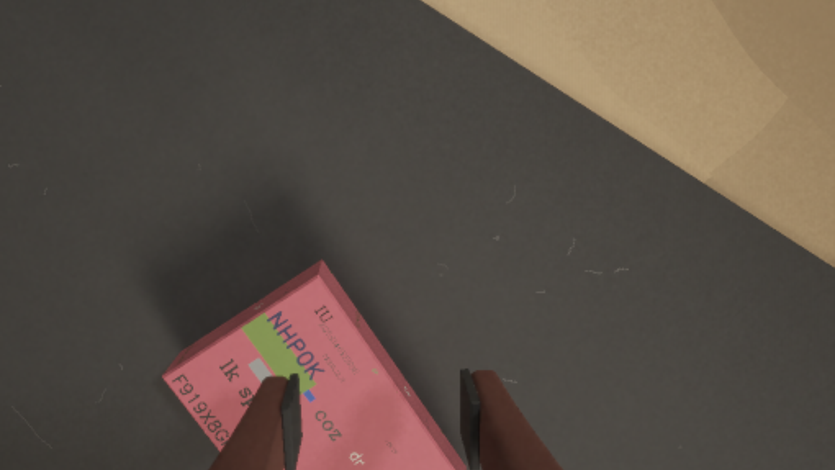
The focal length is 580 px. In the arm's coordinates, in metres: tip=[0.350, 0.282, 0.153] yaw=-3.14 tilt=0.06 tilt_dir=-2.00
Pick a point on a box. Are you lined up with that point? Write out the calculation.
Box: pixel (349, 421)
Where the gripper would land: (373, 317)
Gap right in the image ≈ -0.010 m
Gap up in the image ≈ -0.028 m
Image right, in the arm's axes = (cos(yaw), sin(yaw)) = (cos(-3.14), sin(-3.14)) = (-1.000, -0.002)
Image up, in the arm's axes = (-sin(yaw), cos(yaw)) = (0.002, -1.000)
Move = gap right × image right + gap up × image up = -0.010 × (-1.000, -0.002) + (-0.028) × (0.002, -1.000) = (0.010, 0.028) m
Goal = tip + move = (0.350, 0.282) + (0.010, 0.028) = (0.360, 0.310) m
Length of the move = √(0.010² + 0.028²) = 0.030 m
Lined up (within 0.02 m)? 0.030 ≥ 0.02, so no
